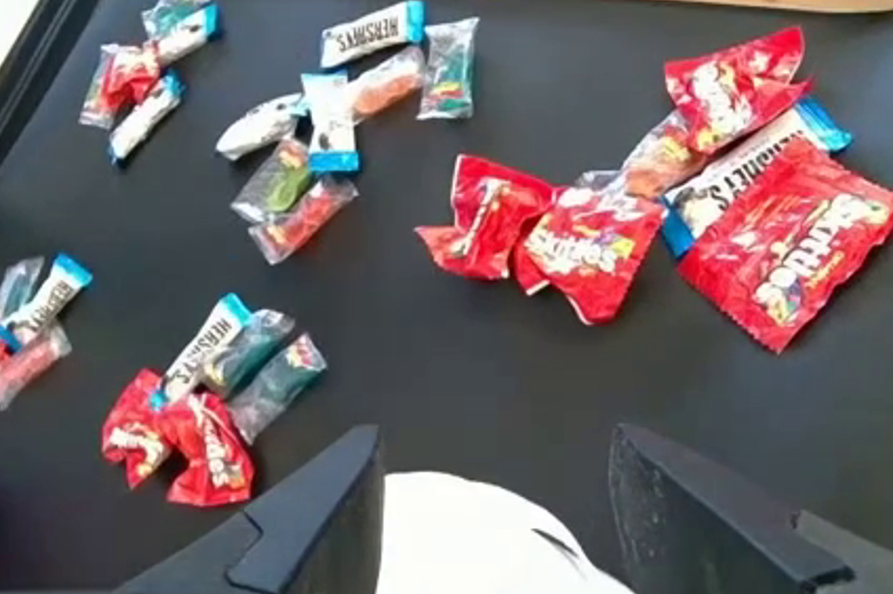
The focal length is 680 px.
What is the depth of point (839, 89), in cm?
33.0
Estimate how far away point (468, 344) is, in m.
0.385
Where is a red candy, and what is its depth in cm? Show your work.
Position in the image: (788, 243)
Endpoints: (725, 311), (852, 173)
Size in pixels = √((852 - 725)² + (311 - 173)²) = 188 px
Real size ≈ 8.1 cm
Depth = focal length × real size / size in pixels = 680 × 8.1 / 188 = 29.3 cm
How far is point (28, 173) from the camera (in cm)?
64.9
